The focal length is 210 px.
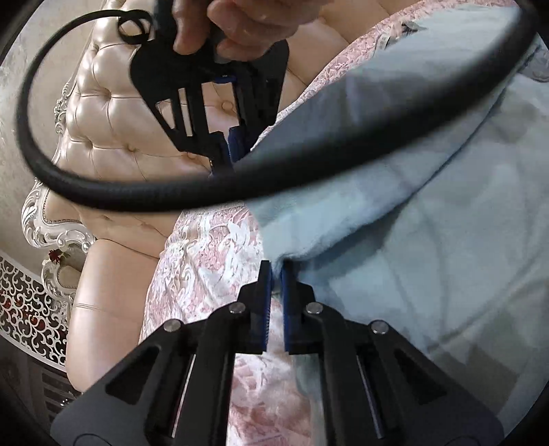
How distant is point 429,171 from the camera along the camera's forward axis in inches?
4.10

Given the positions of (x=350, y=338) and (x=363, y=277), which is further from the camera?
(x=363, y=277)

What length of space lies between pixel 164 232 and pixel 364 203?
620mm

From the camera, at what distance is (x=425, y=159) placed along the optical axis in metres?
0.103

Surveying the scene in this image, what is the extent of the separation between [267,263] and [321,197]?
0.052 m

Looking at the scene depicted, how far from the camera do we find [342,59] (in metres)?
0.298

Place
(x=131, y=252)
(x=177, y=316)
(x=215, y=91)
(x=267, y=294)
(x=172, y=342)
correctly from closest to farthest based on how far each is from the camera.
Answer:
(x=172, y=342), (x=267, y=294), (x=177, y=316), (x=215, y=91), (x=131, y=252)

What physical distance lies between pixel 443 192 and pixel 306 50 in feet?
1.368

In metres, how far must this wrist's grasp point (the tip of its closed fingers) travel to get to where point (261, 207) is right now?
0.047

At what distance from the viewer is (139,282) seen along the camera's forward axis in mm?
559

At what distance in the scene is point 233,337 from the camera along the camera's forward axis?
71 millimetres

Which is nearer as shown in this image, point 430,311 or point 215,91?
point 430,311

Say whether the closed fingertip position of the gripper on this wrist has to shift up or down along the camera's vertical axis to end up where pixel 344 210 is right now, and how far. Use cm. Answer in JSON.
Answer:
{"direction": "up", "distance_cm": 3.9}

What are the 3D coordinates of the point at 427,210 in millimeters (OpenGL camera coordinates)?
(92, 5, -104)

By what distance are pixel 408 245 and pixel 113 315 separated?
694mm

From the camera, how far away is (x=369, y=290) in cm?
11.0

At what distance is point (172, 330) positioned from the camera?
6.9 centimetres

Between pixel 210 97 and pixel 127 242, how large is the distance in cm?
56.1

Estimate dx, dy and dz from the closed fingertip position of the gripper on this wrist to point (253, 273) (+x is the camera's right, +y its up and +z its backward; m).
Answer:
(-0.019, -0.014, -0.055)

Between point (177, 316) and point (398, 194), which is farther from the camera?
point (177, 316)

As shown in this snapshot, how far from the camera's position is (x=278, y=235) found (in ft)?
0.445

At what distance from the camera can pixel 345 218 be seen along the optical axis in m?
0.113

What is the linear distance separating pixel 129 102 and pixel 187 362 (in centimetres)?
53.6

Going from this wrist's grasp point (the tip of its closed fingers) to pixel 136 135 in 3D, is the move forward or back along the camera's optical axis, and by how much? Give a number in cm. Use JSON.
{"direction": "forward", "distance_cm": 27.7}

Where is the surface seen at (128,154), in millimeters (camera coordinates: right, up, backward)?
(-390, 172, -444)

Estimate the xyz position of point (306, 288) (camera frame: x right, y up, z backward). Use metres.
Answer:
(0.016, -0.035, -0.102)

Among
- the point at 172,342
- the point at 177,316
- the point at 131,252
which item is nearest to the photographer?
the point at 172,342
